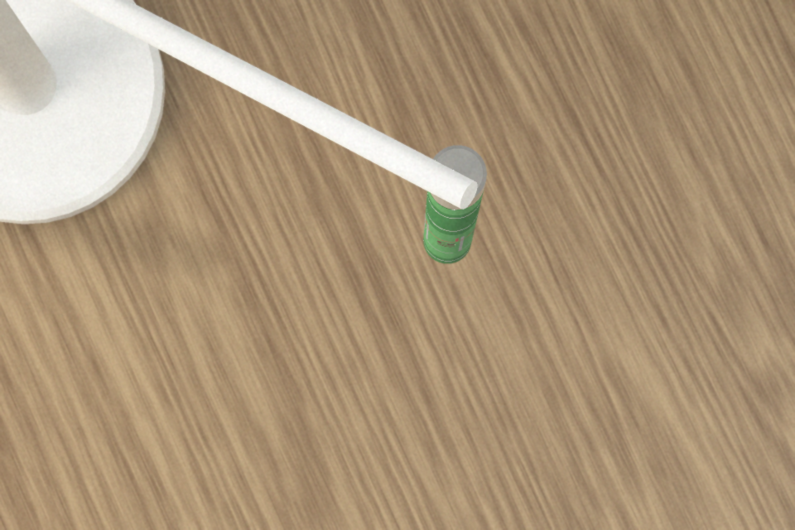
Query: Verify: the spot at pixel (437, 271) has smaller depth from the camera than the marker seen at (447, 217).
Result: nope
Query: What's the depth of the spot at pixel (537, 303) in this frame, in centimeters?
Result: 88.2 cm
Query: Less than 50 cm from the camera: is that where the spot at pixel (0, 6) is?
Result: nope
